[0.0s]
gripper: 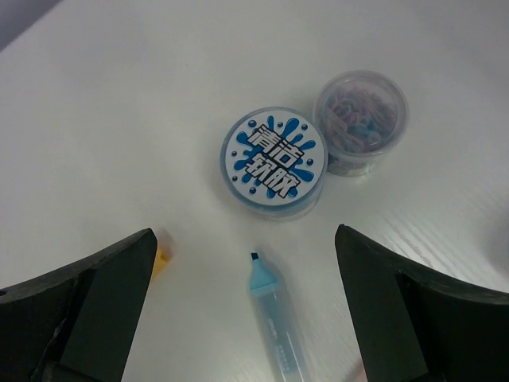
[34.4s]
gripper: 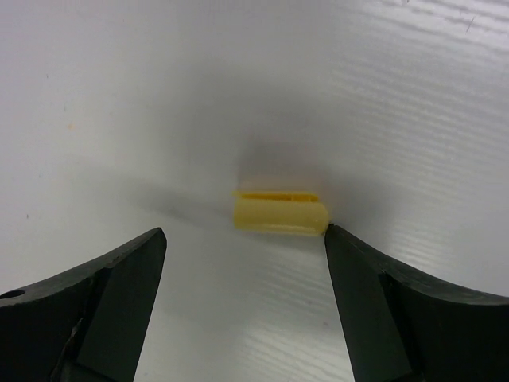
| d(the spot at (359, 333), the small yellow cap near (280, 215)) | 5.7 centimeters. |
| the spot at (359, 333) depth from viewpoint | 10.5 centimeters. |
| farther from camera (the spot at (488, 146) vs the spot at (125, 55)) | The spot at (125, 55). |
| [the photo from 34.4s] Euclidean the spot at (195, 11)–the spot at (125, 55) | 4.0 centimeters. |
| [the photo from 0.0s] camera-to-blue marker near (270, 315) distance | 22.0 centimeters. |
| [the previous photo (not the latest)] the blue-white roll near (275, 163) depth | 18.1 centimeters. |
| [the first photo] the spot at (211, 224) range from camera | 25.1 centimeters. |
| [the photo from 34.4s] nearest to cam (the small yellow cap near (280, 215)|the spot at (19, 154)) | The small yellow cap near (280, 215). |
